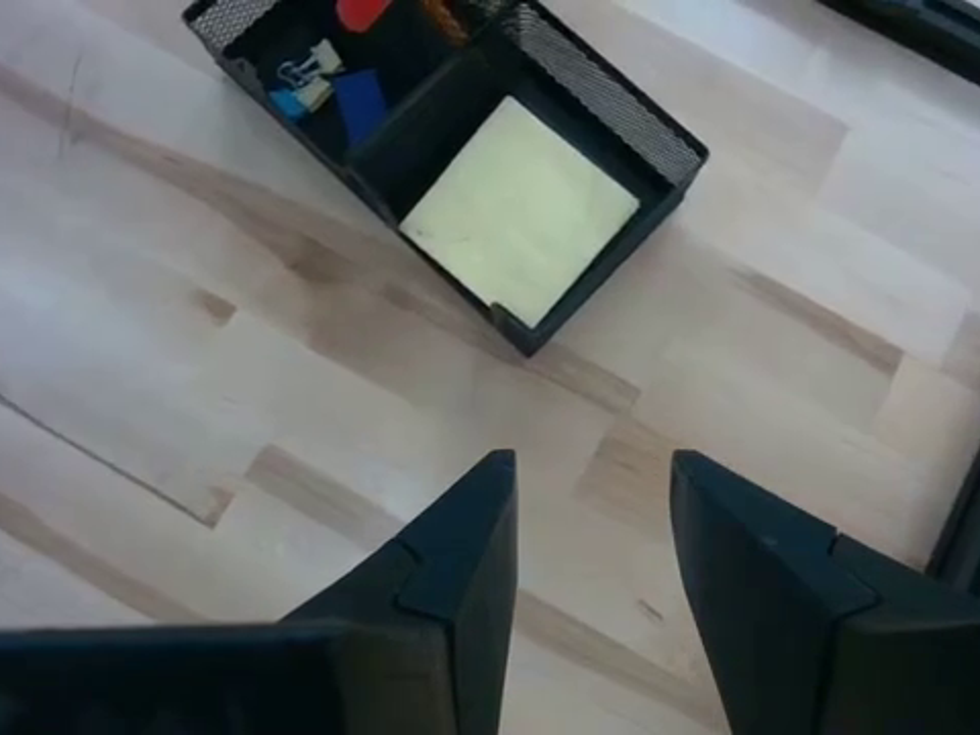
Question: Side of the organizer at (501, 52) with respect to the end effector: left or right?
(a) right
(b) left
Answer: b

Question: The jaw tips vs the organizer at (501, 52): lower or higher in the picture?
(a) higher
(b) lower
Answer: b

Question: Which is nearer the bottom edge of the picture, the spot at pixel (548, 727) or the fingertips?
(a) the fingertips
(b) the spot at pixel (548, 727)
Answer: b

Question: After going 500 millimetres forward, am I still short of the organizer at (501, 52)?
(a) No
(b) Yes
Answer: a

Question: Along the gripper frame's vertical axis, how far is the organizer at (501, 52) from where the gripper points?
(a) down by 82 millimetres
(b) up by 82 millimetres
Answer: b

